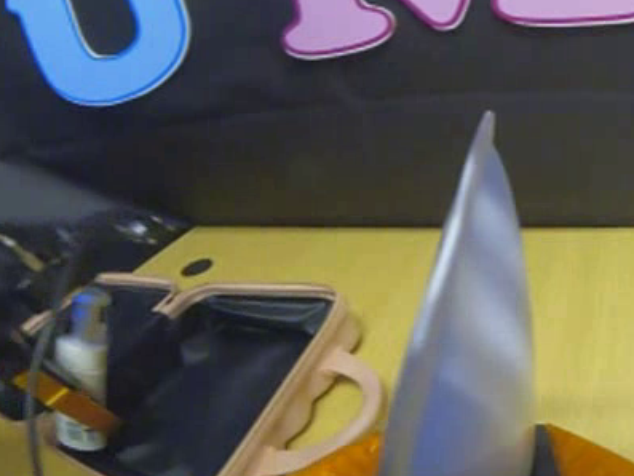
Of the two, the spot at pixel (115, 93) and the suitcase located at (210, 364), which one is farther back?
the spot at pixel (115, 93)
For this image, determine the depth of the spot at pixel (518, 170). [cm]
49.1 centimetres
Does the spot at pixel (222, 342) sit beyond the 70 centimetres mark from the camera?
no
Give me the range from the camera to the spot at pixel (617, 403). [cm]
28.9 centimetres
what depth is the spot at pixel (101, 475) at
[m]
0.336 metres
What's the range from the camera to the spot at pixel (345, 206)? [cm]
64.9 centimetres
